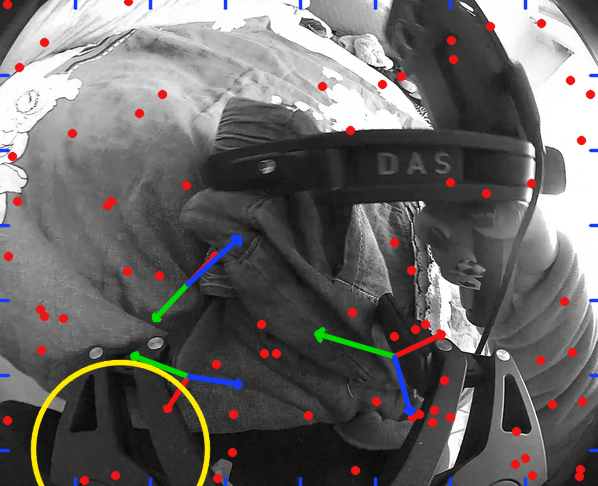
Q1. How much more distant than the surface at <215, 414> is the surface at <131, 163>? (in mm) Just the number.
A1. 26

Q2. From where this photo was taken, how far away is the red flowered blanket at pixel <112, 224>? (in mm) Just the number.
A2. 85

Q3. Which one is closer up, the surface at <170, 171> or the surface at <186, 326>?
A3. surface at <186, 326>

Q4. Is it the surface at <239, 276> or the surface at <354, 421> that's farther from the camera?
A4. surface at <354, 421>

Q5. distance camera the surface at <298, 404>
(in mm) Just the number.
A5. 102

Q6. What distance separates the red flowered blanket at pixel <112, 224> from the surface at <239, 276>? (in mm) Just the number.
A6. 71

